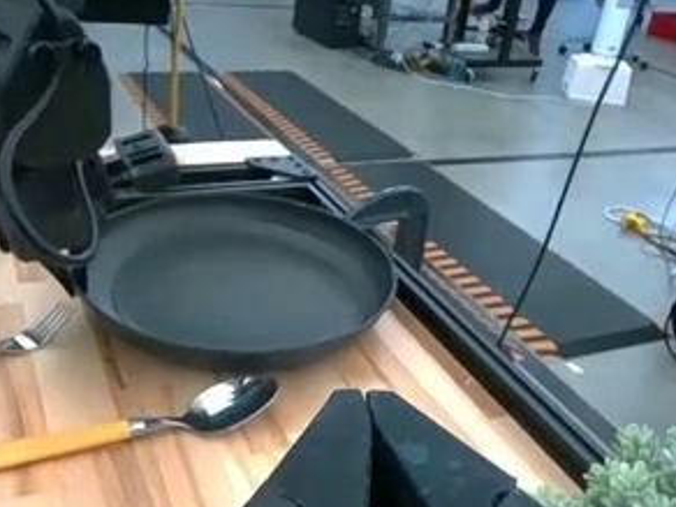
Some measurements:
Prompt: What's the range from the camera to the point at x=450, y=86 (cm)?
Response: about 458.3 cm

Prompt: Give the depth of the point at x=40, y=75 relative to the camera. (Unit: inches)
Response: about 14.2 in

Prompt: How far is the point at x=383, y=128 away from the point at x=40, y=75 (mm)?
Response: about 3426 mm

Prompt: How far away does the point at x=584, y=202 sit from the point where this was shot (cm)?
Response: about 323.0 cm

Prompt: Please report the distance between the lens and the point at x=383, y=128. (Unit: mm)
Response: about 3726 mm

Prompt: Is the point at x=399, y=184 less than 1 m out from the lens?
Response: no

